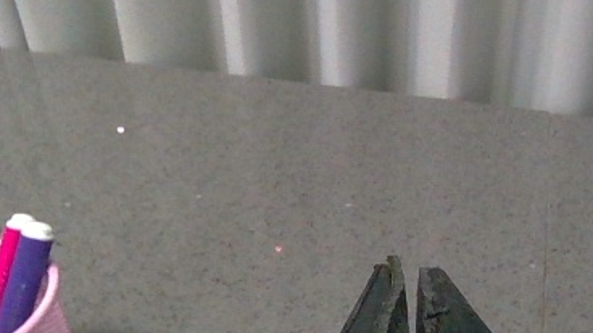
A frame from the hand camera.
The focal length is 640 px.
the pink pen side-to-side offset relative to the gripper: 17.8 centimeters left
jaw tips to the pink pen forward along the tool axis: 17.0 centimeters
